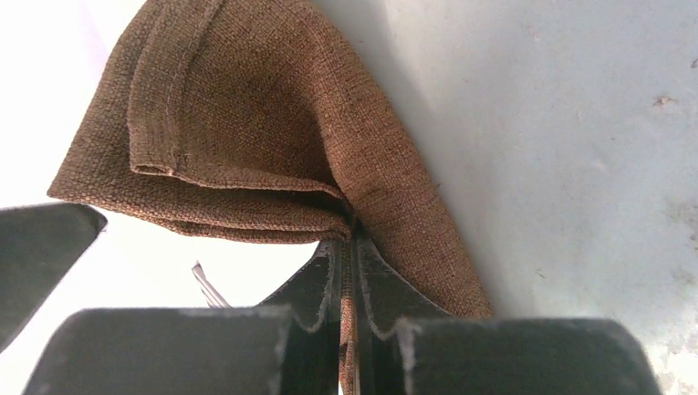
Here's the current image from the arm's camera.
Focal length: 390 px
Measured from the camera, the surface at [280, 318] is 3 centimetres away.
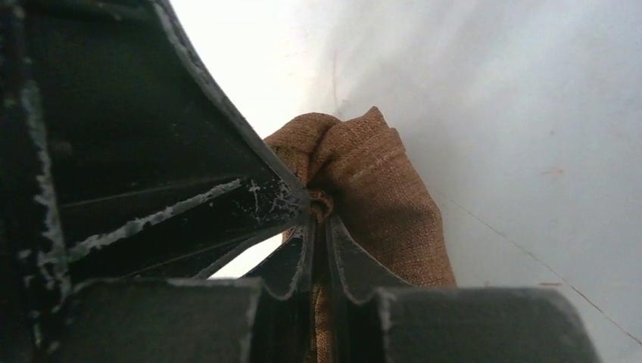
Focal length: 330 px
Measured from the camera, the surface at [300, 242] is 11 centimetres away.
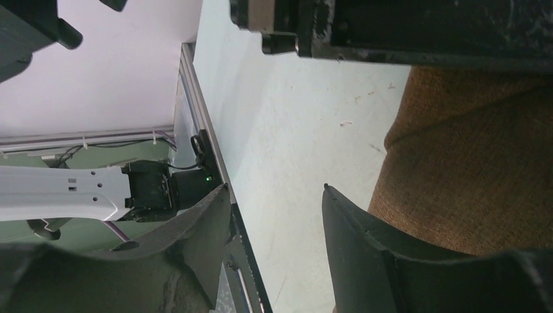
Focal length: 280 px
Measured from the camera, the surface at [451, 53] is 8 centimetres away.
